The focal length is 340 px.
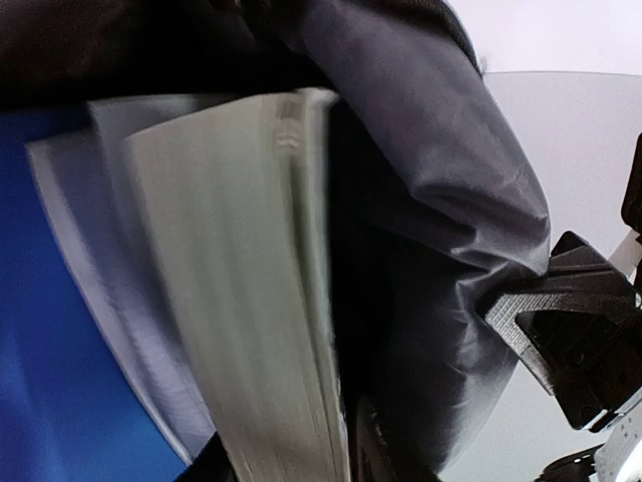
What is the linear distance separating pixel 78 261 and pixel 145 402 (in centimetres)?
7.1

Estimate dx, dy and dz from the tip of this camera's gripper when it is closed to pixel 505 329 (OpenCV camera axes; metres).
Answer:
(0.074, -0.015, 0.021)

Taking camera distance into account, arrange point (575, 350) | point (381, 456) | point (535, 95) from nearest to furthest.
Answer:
point (381, 456), point (575, 350), point (535, 95)

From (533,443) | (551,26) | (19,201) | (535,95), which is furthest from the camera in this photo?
(535,95)

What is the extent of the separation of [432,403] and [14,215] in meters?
0.179

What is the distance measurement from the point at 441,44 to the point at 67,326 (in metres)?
0.164

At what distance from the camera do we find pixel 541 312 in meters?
0.113

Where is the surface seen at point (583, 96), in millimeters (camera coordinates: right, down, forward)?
(582, -296, 533)

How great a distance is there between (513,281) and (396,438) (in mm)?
82

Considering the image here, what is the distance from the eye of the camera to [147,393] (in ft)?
0.433

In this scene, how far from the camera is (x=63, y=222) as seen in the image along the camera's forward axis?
105mm

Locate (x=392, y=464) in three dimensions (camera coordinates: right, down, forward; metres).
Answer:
(0.017, 0.048, 0.060)

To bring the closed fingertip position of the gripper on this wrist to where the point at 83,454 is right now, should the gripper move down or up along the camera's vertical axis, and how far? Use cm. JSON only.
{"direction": "down", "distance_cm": 3.1}

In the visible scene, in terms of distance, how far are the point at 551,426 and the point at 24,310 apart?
0.774 m

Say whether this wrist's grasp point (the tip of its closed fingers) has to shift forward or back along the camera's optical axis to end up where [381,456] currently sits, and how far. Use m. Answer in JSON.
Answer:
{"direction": "back", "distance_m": 0.029}

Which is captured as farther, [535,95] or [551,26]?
[535,95]

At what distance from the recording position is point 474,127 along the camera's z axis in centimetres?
9.7

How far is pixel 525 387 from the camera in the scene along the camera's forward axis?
510mm

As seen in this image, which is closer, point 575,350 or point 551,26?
point 575,350

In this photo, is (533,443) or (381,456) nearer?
(381,456)

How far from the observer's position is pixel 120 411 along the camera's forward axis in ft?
0.381

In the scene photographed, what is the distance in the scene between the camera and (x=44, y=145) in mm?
97

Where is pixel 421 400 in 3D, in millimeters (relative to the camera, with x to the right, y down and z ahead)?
(49, 74, 135)

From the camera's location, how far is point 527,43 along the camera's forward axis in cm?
47.6

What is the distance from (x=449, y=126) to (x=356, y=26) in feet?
0.138

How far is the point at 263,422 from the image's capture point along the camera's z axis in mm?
66

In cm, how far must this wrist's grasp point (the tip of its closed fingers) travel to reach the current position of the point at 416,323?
5.8
